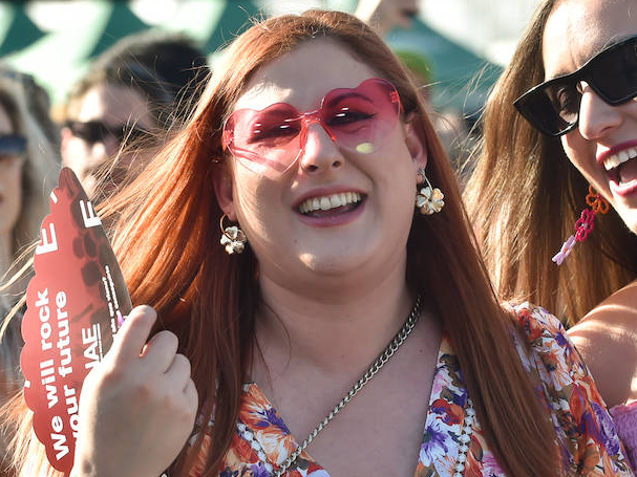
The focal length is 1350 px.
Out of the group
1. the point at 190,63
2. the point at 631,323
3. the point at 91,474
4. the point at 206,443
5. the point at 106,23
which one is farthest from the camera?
the point at 106,23

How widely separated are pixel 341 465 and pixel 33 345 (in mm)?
534

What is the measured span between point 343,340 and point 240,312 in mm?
182

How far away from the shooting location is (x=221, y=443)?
2.10 meters

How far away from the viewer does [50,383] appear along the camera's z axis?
189cm

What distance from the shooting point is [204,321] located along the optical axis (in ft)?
7.33

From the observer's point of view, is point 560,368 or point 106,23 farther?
point 106,23

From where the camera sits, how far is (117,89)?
4.49 meters

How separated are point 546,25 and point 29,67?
374 inches

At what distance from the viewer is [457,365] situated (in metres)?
2.28

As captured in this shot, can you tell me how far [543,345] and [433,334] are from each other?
19cm

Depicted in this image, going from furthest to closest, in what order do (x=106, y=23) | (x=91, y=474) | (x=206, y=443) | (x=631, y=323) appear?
(x=106, y=23) > (x=631, y=323) > (x=206, y=443) > (x=91, y=474)

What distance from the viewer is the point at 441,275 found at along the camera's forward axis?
2.37m

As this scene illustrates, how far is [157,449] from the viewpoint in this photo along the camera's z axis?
178 cm

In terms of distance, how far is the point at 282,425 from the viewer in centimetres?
215

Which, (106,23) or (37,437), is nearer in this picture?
(37,437)

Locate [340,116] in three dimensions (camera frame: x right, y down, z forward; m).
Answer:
(0.04, -0.19, 2.17)

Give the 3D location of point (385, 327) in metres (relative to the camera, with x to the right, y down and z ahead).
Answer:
(0.12, 0.15, 2.31)

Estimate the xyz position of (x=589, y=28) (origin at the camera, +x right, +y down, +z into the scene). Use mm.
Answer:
(498, -385, 2493)

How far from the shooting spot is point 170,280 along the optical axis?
7.57ft

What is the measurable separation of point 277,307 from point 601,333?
2.48 ft

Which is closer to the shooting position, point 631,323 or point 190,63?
point 631,323

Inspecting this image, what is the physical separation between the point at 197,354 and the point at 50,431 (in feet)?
1.20
